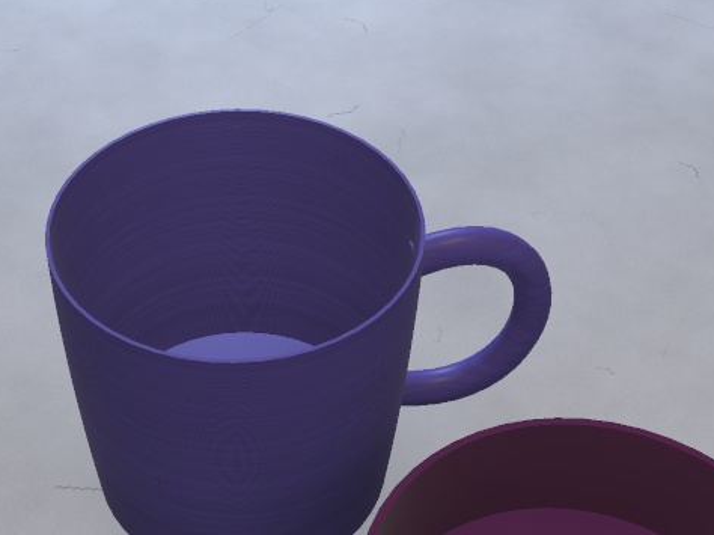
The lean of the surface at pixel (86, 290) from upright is 3°.
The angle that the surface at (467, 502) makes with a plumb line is 2°.
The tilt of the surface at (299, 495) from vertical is 4°.
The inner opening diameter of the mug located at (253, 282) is 3.6 in.
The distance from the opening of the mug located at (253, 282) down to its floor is 3.2 in.
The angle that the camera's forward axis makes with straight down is 47°.
